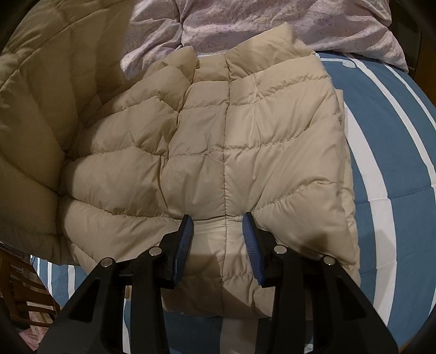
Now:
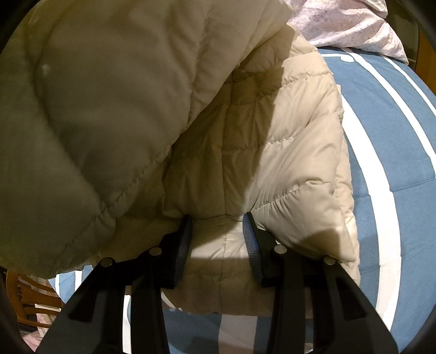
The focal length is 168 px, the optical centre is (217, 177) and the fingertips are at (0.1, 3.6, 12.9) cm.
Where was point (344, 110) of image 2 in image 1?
[346, 116]
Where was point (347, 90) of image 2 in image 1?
[348, 96]
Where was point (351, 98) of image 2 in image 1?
[352, 105]
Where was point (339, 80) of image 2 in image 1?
[341, 85]
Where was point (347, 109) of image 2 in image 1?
[348, 115]
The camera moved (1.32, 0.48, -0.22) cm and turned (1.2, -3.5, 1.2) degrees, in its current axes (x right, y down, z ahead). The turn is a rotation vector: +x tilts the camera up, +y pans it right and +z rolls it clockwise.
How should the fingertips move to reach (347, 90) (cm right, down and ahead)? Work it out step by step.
Same point in image 1: (348, 96)
Lens distortion: too large to triangulate
Depth ≈ 14.9 cm
Right of the camera ≈ 17.1 cm
Down from the camera ≈ -11.5 cm
Offset = (right, down, depth) − fingertips = (17.1, -11.5, 14.9) − (0.1, 3.6, 12.9) = (17.0, -15.1, 2.0) cm
If I closed now, would that point be between the fingertips? no
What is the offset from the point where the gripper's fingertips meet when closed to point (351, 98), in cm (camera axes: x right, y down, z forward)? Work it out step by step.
Same point in image 1: (352, 105)
Lens distortion: too large to triangulate
Depth ≈ 14.1 cm
Right of the camera ≈ 16.7 cm
Down from the camera ≈ -9.7 cm
Offset = (right, down, depth) − fingertips = (16.7, -9.7, 14.1) − (0.1, 3.6, 12.9) = (16.6, -13.3, 1.2) cm
If I closed now, would that point be between the fingertips? no
